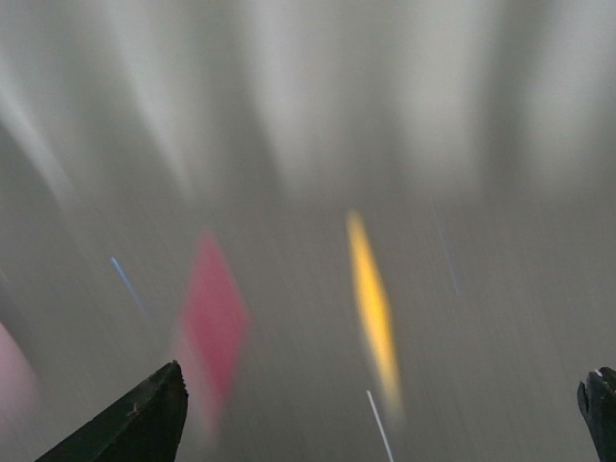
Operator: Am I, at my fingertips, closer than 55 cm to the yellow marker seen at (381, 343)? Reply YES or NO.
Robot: YES
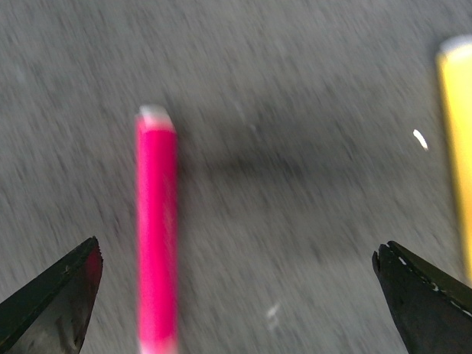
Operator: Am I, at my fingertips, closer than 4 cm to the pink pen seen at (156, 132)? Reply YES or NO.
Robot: NO
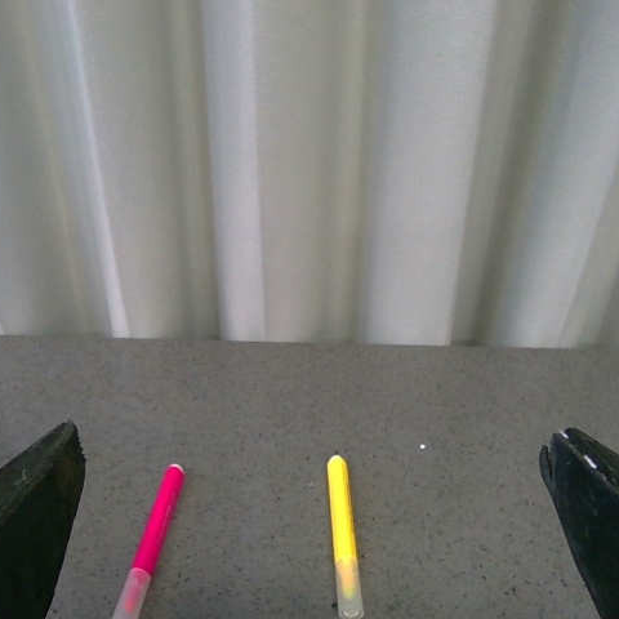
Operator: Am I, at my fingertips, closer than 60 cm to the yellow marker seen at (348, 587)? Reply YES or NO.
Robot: YES
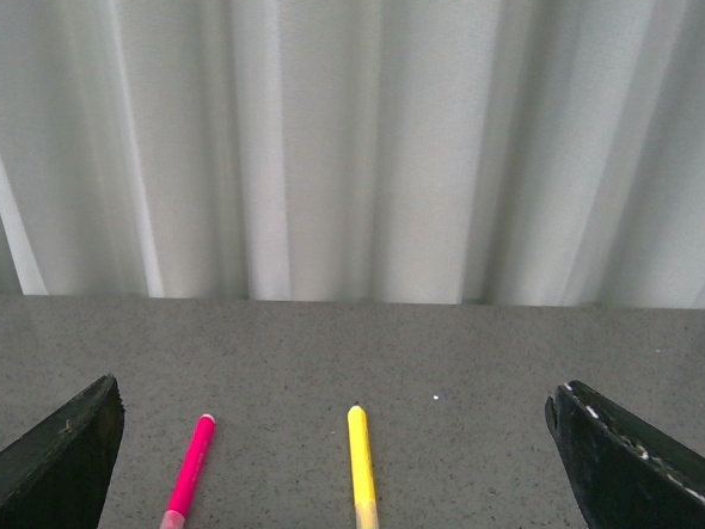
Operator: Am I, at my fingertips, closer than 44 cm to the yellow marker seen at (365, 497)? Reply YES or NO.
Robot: YES
